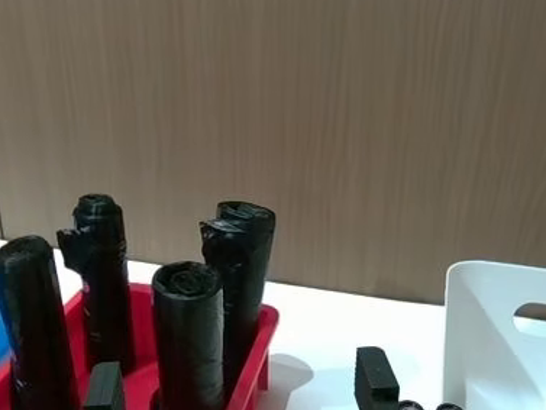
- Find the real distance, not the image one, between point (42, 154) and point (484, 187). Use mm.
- 498 mm
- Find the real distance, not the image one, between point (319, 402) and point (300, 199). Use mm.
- 218 mm
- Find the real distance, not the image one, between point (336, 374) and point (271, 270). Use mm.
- 175 mm
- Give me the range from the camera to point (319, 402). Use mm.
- 484 mm
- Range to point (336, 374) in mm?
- 516 mm
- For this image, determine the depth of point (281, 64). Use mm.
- 568 mm
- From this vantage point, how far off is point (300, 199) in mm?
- 619 mm
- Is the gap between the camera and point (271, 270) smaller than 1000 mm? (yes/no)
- Yes
